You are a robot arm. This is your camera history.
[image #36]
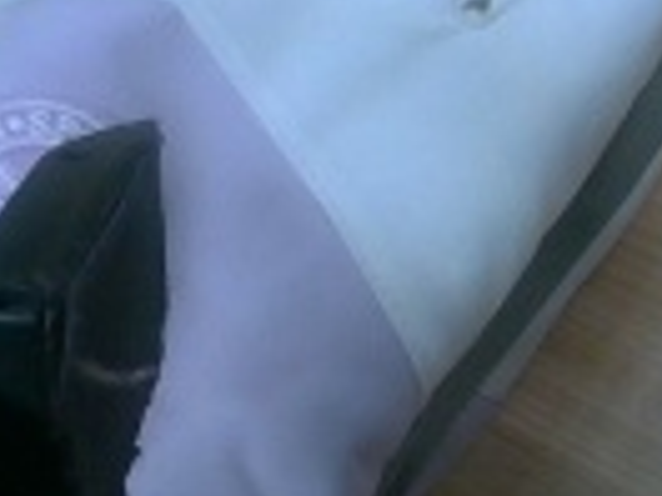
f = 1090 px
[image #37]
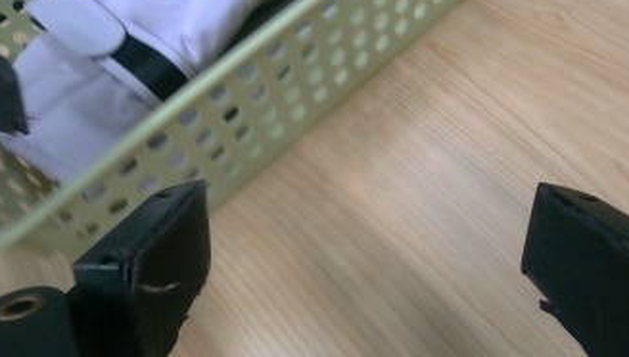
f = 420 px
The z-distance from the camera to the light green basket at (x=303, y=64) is 7.5 inches.
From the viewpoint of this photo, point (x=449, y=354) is 6.8 inches away.
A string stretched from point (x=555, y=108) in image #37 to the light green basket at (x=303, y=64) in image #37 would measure 5.2 inches.
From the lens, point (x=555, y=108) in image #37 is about 8.4 inches away.
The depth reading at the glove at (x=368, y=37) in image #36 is 5.1 inches.
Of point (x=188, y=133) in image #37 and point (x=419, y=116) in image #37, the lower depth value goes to point (x=188, y=133) in image #37.
